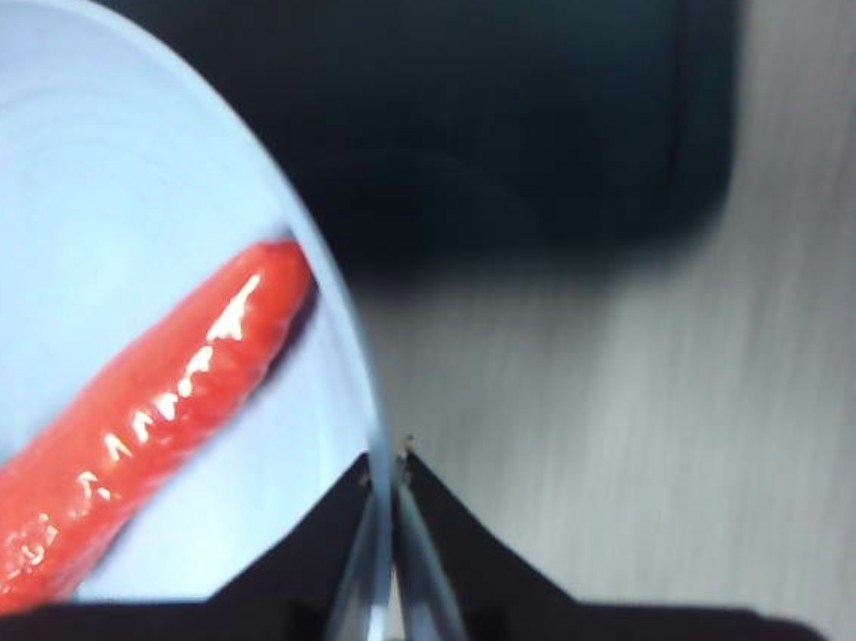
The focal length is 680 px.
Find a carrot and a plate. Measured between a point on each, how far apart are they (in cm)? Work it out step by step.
Carrot: pixel (119, 447), depth: about 16.3 cm
Plate: pixel (45, 206), depth: about 17.5 cm
Offset in the image plane: about 6.4 cm
Depth offset = 17.5 - 16.3 = 1.2 cm
Total distance = sqrt(offset in the image plane^2 + depth offset^2) = sqrt(6.4^2 + 1.2^2) = 6.5 cm
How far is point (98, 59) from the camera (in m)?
0.153
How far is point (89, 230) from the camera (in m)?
0.172
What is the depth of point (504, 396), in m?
0.210
